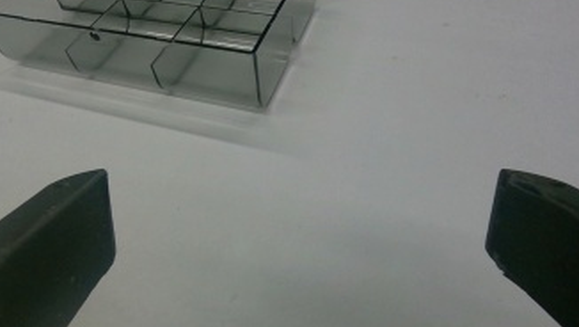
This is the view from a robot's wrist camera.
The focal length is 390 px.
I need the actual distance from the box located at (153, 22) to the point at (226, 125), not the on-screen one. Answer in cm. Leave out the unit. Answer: 11.1
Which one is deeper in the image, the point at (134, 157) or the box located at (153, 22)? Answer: box located at (153, 22)
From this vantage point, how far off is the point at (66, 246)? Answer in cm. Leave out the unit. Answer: 6.9
